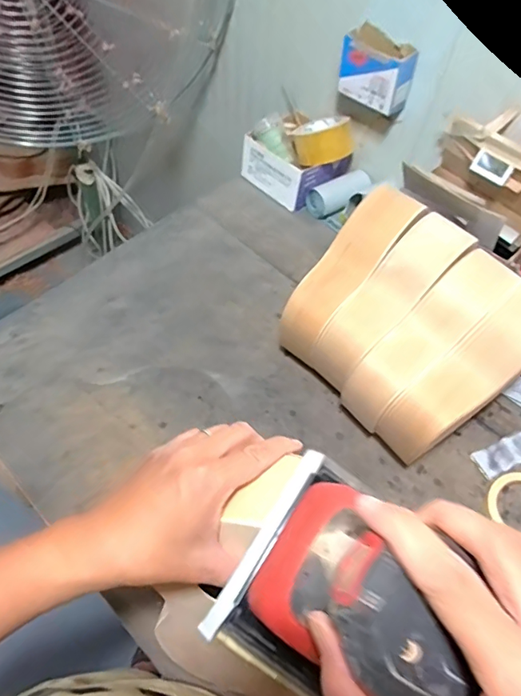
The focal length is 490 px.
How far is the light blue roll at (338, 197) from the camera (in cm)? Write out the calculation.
Endpoints: (306, 208), (370, 179)
Actual span ≈ 13.5 cm
Span in the image = √((370 − 306)² + (208 − 179)²) = 70 px
Distance from the camera = focal length × actual span / span in the image = 490 × 13.5 / 70 = 94.5 cm
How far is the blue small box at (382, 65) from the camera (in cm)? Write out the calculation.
Endpoints: (341, 51), (411, 86)
Actual span ≈ 12.6 cm
Span in the image = √((411 − 341)² + (86 − 51)²) = 78 px
Distance from the camera = focal length × actual span / span in the image = 490 × 12.6 / 78 = 79.2 cm
